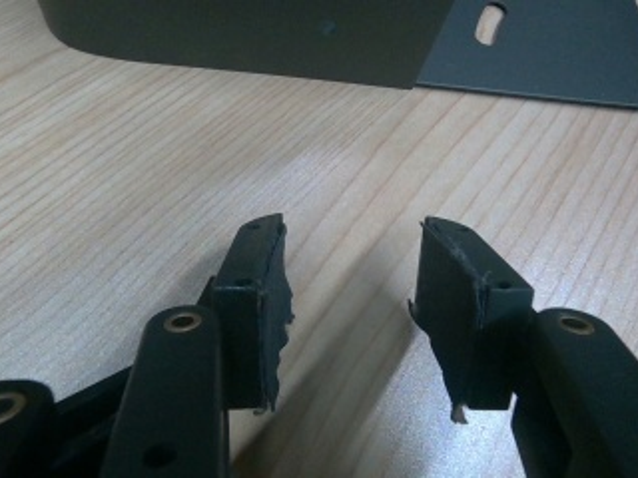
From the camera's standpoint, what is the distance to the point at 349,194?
12.5 cm

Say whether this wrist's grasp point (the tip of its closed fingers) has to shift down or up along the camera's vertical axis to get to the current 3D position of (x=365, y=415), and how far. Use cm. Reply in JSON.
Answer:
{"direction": "down", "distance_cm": 3.4}

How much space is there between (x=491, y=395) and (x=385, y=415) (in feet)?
0.110

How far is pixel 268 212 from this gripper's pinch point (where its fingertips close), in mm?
27

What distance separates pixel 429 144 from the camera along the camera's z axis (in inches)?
5.40

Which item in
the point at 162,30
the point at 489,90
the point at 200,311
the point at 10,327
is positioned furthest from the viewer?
the point at 489,90

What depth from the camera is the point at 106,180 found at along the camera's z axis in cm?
11.6

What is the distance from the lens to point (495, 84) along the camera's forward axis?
14.9 centimetres

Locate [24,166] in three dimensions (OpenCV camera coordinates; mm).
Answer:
(-79, -20, 115)

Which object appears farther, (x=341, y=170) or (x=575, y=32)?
(x=575, y=32)

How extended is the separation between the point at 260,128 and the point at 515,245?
0.272 ft

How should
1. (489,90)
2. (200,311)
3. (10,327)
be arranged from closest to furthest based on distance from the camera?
(200,311), (10,327), (489,90)

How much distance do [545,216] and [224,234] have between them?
0.096 m

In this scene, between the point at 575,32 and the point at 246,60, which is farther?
the point at 575,32

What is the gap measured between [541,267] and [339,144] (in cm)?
6.9

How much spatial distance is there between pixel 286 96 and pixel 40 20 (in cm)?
8.2

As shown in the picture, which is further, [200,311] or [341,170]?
[341,170]

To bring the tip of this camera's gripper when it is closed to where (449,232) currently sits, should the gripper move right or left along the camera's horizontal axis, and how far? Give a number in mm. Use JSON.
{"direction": "right", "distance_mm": 17}

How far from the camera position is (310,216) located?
0.396ft

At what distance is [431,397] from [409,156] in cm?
7.0

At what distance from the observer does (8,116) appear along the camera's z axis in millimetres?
120

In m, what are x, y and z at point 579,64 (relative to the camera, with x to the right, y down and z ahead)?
(0.096, -0.064, 0.160)

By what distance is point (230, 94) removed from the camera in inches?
5.28

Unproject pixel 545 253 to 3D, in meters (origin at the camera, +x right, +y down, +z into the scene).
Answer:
(0.066, 0.004, 0.127)

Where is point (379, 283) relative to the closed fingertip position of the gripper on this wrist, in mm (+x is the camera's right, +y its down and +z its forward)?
(8, 4, 2)

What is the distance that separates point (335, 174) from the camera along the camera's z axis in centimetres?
12.7

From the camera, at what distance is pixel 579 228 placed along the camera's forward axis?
0.132m
